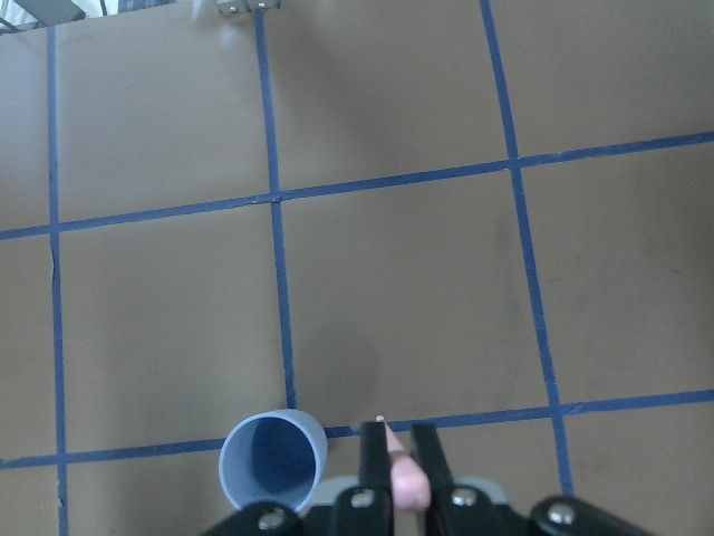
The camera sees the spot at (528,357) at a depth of 48.3 centimeters.
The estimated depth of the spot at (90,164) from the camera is 55.6 centimeters.
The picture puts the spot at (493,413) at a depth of 47.9 centimeters.
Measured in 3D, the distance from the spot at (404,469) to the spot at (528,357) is 38.2 centimeters.
